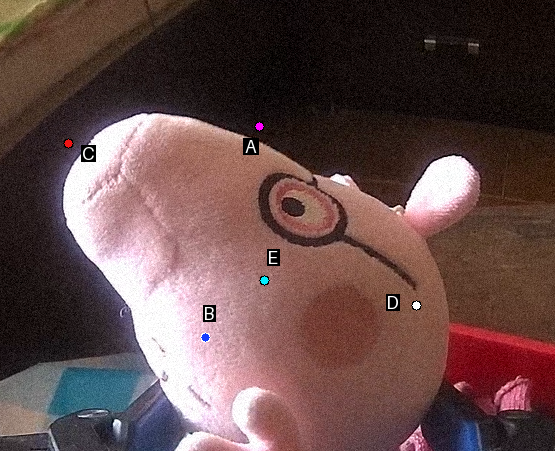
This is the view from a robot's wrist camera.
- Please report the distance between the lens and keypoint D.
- 0.103 m
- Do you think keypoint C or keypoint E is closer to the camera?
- Keypoint E
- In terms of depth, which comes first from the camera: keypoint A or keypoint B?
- Keypoint B
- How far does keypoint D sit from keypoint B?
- 0.041 m
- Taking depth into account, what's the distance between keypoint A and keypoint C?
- 0.494 m
